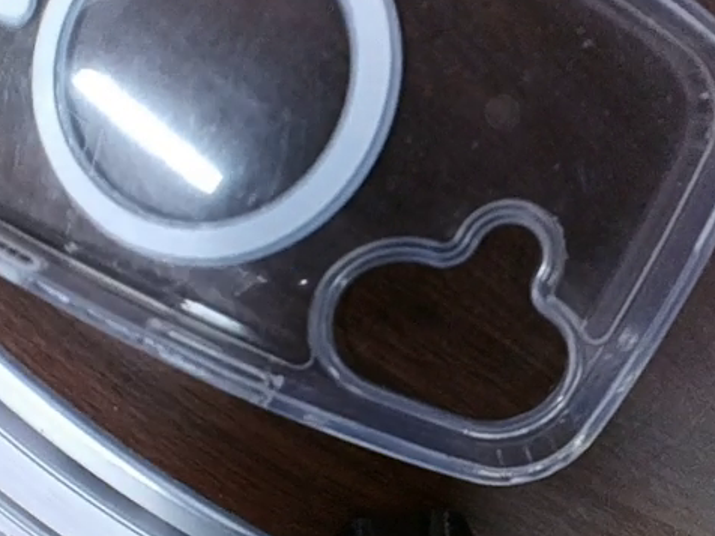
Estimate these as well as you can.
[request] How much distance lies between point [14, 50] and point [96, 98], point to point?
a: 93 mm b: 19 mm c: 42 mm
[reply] b: 19 mm
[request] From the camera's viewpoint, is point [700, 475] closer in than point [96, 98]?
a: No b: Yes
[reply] a: No
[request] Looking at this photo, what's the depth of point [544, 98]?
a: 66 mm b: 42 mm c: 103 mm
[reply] a: 66 mm
